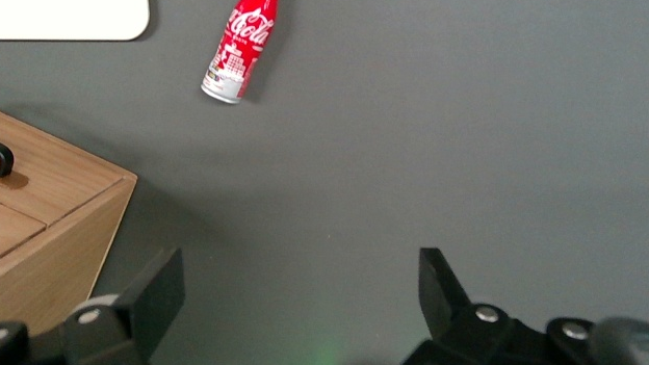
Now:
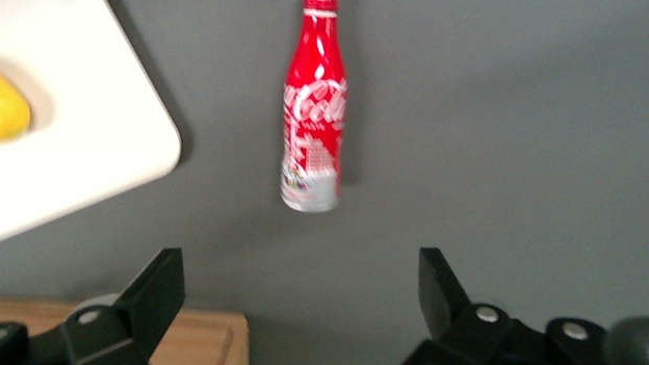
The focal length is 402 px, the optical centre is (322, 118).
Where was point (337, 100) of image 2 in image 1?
[262, 29]
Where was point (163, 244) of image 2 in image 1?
[101, 95]
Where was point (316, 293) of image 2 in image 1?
[197, 176]
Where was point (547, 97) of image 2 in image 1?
[400, 92]
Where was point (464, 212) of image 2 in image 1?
[322, 153]
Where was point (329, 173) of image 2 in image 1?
[238, 75]
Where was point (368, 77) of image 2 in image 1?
[291, 31]
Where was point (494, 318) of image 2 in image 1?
on the gripper
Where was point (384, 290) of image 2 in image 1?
[247, 192]
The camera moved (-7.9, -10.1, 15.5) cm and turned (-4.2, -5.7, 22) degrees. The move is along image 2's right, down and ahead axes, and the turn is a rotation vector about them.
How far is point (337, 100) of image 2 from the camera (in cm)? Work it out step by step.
Same point in image 1: (262, 29)
Lens distortion: small
With the camera's turn undone = (262, 29) rotated by (4.2, 5.7, -22) degrees = (266, 21)
Parallax in y = 21 - 100 = -79 px
Pixels from centre = 21 - 118 = -97 px
Depth = (focal length * move down - pixels from centre * move ahead) / parallax = (402 * (-10.1) - (-97) * 15.5) / (-79) = (-4060.2 - (-1503.5)) / (-79) = -2556.7 / (-79) = 32.4 cm
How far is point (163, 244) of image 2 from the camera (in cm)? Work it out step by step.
Same point in image 1: (101, 95)
Lens distortion: small
With the camera's turn undone = (101, 95) rotated by (4.2, 5.7, -22) degrees = (151, 141)
Parallax in y = 141 - 244 = -103 px
Pixels from centre = 141 - 118 = 23 px
Depth = (focal length * move down - pixels from centre * move ahead) / parallax = (402 * (-10.1) - 23 * 15.5) / (-103) = (-4060.2 - 356.5) / (-103) = -4416.7 / (-103) = 42.9 cm
